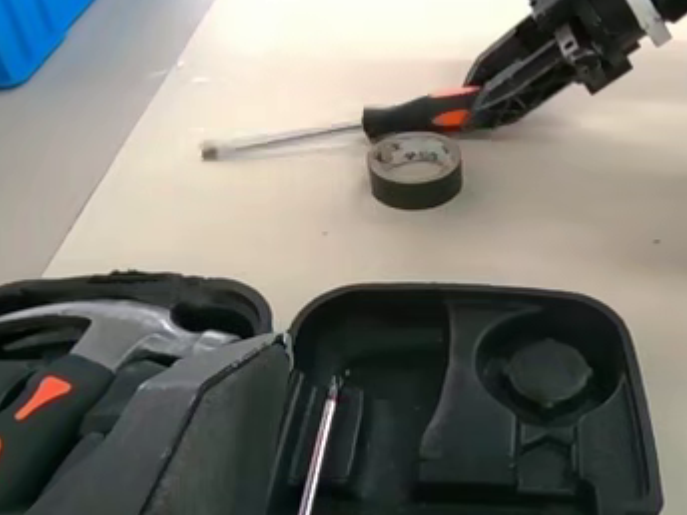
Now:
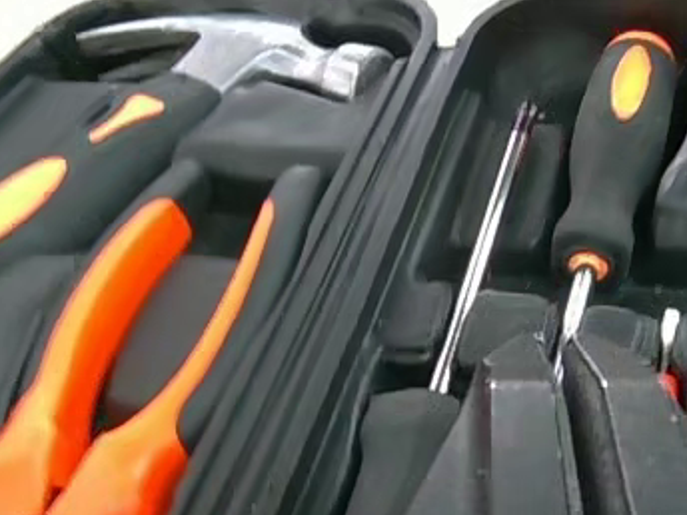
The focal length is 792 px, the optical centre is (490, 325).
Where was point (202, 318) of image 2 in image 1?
out of view
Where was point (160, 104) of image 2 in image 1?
[68, 385]
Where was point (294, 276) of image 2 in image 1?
out of view
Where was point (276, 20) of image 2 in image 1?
[151, 308]
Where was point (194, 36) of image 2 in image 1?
[86, 321]
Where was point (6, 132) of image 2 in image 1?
out of view
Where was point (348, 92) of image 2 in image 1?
hidden
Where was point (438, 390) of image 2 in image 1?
out of view
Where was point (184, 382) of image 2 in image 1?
out of view
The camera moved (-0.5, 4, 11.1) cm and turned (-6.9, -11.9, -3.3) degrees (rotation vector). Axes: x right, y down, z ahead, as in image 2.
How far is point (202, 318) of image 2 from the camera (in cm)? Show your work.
Match in image 1: out of view, so can't triangulate
Depth ≈ 17.6 cm
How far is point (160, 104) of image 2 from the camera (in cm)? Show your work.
Match in image 1: (68, 385)
Lens distortion: small
Corrected for the turn = (68, 385) rotated by (6.9, 11.9, 3.3) degrees = (261, 270)
Parallax in y = 270 - 104 = 166 px
Pixels from centre = 270 - 325 = -55 px
Depth = (focal length × move down - pixels from centre × move ahead) / parallax = (792 × 4 - (-55) × 11.1) / 166 = (3168 - (-610.5)) / 166 = 3778.5 / 166 = 22.8 cm
